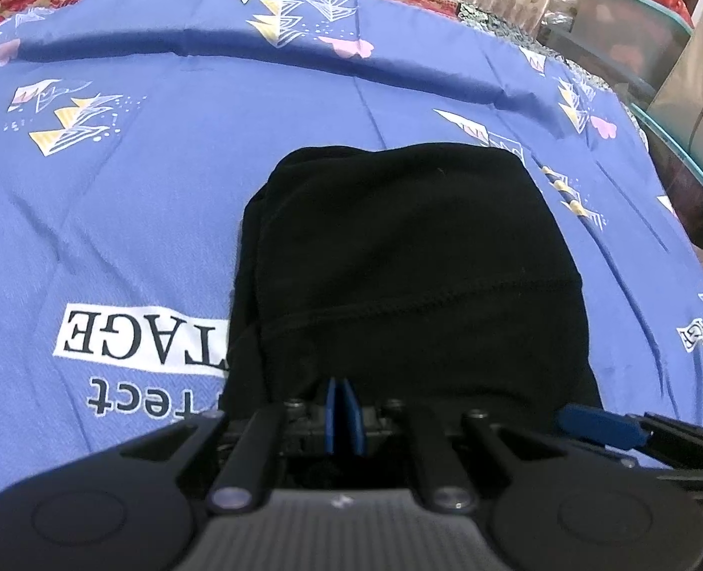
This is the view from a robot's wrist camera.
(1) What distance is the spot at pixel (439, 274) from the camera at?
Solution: 171 mm
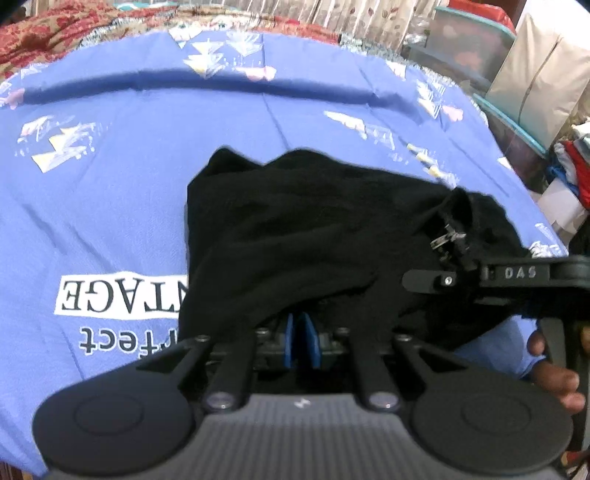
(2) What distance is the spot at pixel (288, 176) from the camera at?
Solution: 173 mm
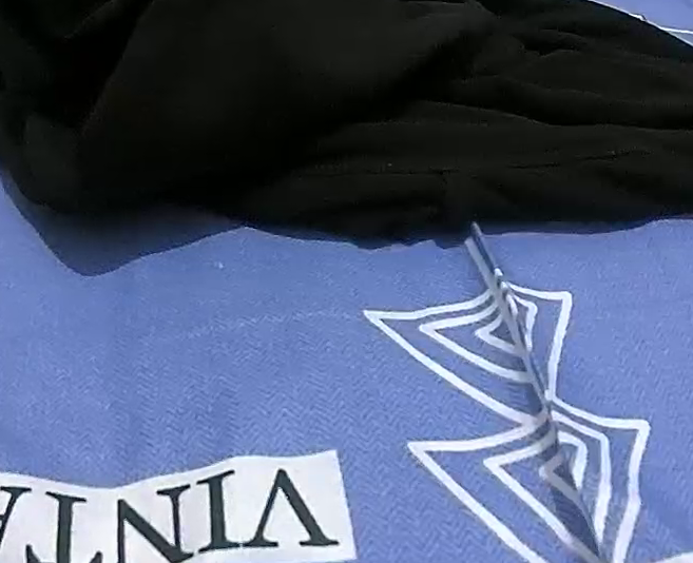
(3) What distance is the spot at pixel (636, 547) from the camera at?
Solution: 193 mm
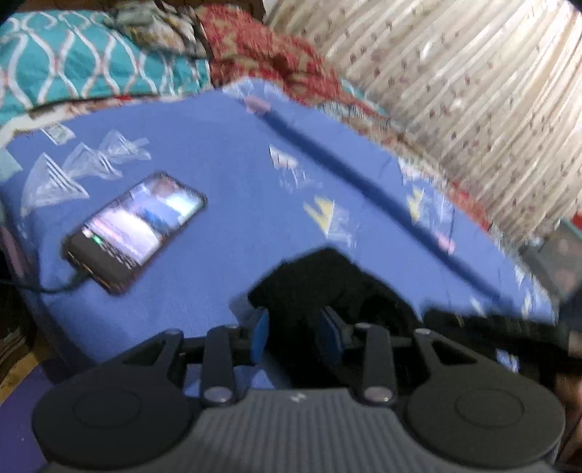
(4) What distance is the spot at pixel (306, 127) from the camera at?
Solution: 652 mm
